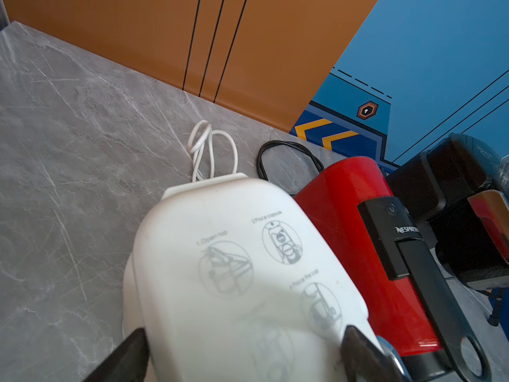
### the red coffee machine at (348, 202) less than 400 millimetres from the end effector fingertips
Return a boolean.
True

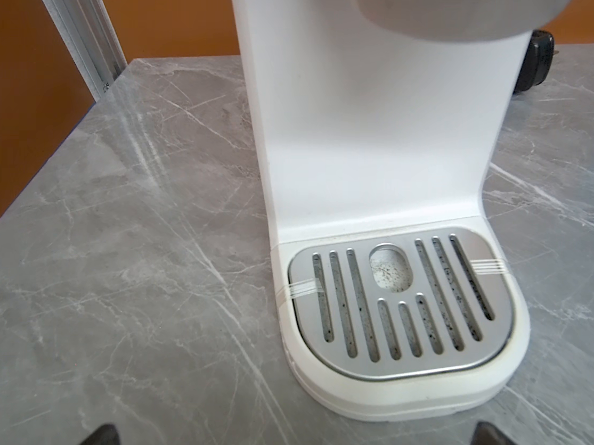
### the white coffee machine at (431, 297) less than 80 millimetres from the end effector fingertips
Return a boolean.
False

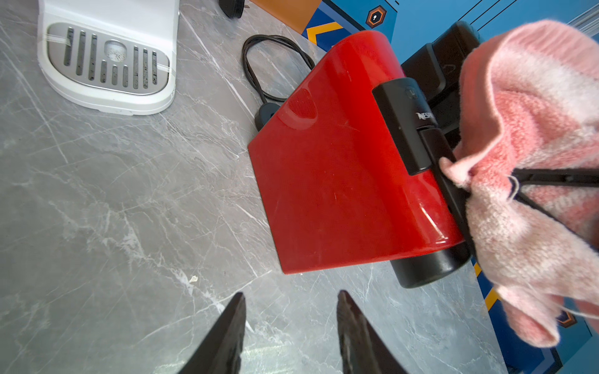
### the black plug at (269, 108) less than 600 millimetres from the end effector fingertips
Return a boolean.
True

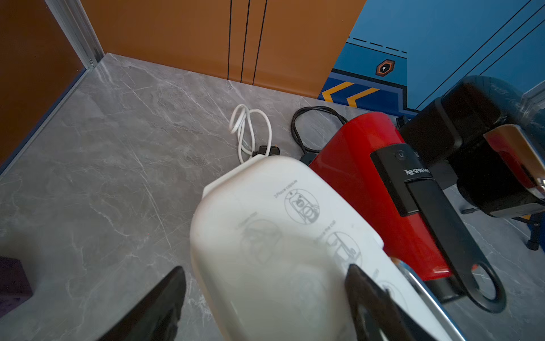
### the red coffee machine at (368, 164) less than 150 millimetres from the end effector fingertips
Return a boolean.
False

